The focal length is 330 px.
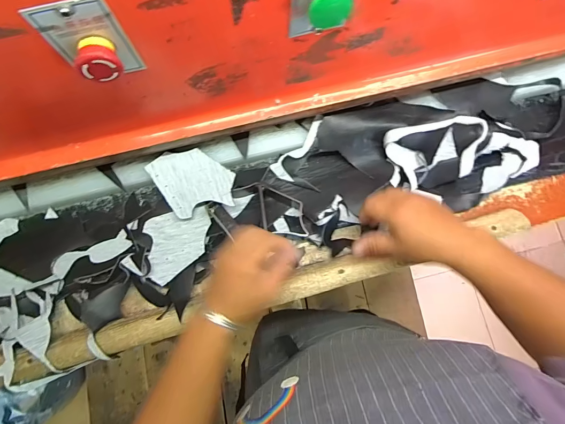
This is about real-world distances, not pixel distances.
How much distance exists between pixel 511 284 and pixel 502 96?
0.359 m

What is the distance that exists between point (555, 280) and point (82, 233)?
2.015ft

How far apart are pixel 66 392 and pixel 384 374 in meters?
1.266

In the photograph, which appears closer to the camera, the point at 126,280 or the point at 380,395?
the point at 380,395

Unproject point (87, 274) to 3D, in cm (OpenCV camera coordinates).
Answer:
(-27.5, 8.8, 46.1)

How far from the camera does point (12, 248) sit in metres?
0.487

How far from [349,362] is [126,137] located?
0.401 m

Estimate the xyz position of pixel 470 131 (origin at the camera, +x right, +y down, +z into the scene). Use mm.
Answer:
(296, -127, 513)

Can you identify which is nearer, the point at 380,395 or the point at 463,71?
the point at 380,395

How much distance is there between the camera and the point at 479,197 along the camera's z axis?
50.1cm

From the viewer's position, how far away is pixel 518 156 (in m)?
0.534

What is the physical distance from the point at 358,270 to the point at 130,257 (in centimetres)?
33.0

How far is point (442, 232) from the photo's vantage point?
1.157 ft

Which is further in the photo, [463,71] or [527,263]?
[463,71]

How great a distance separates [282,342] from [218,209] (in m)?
0.235

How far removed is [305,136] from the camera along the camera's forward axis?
1.706ft

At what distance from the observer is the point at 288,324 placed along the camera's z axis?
0.668 m

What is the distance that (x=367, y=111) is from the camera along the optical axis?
52.2cm

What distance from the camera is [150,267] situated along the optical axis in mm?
475

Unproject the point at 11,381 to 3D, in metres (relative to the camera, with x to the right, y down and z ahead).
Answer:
(-0.334, 0.209, 0.402)

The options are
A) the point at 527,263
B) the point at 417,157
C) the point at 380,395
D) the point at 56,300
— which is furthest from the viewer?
the point at 417,157

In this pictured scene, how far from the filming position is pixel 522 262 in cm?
34.5

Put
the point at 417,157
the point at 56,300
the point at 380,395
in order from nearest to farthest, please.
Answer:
the point at 380,395
the point at 56,300
the point at 417,157
